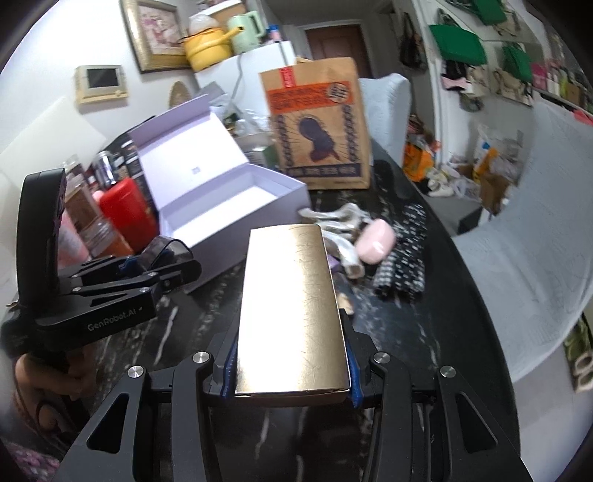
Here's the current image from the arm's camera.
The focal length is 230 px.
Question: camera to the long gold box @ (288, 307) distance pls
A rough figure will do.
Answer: about 10 cm

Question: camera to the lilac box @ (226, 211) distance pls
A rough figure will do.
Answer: about 44 cm

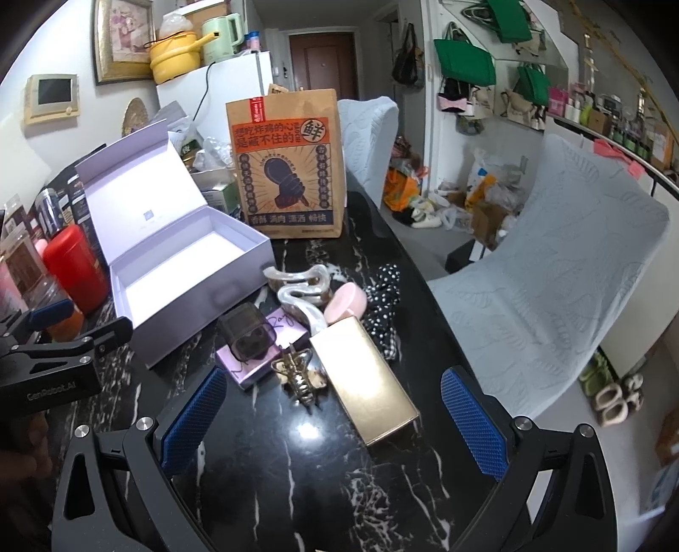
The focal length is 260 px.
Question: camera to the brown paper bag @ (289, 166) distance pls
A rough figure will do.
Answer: about 34 cm

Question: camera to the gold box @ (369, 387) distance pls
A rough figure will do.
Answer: about 18 cm

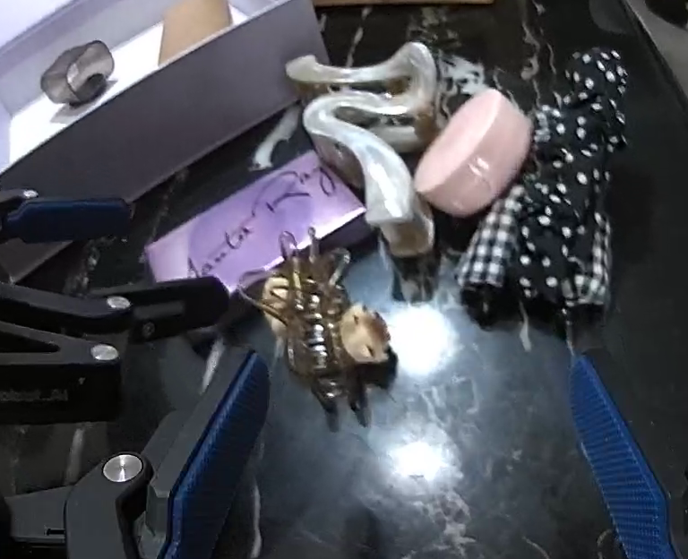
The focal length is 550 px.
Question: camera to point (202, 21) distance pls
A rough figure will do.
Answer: about 31 cm

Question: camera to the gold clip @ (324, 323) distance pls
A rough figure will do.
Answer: about 18 cm

